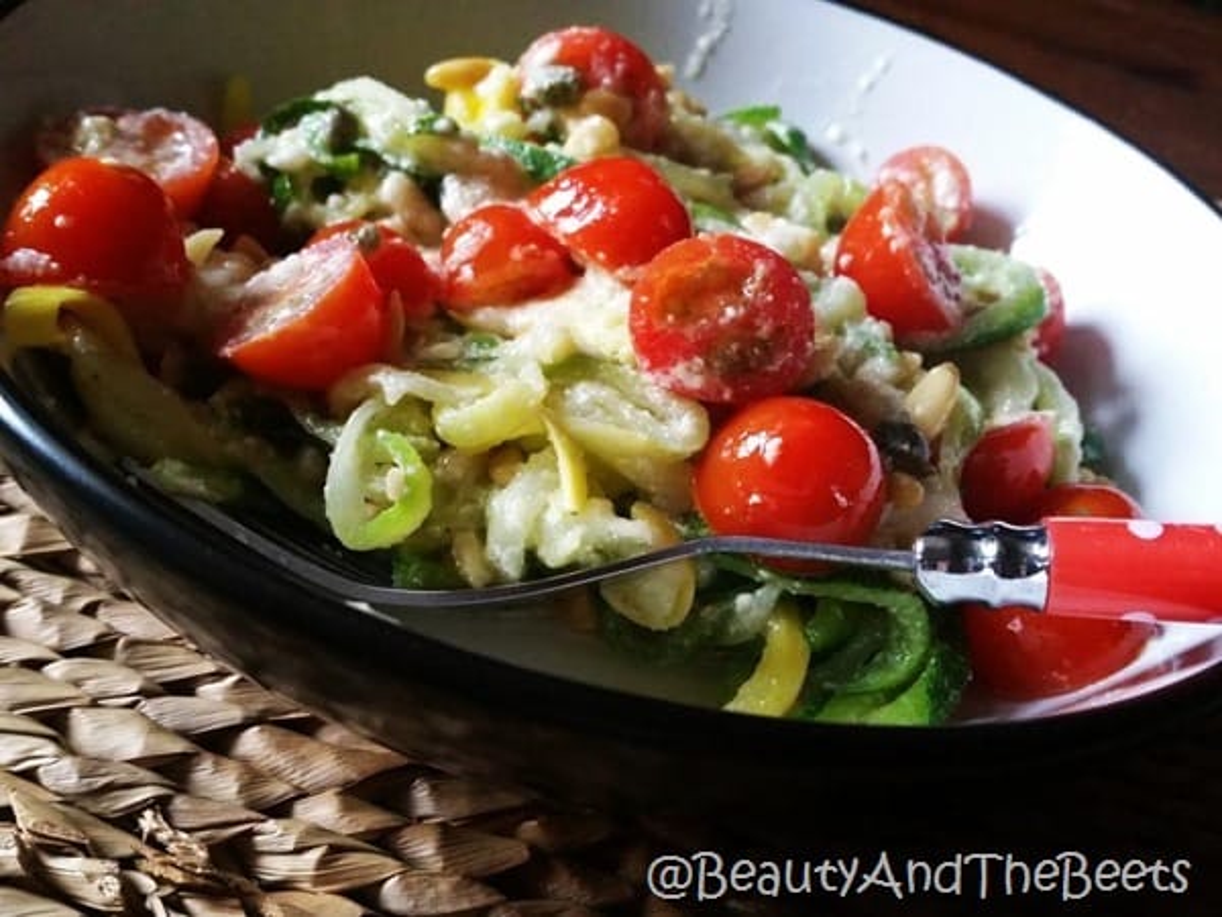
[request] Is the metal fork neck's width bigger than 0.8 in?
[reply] No
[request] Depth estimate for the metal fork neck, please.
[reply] The camera is 12 in from the metal fork neck.
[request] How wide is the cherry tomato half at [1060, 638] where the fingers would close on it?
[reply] Roughly 1 in.
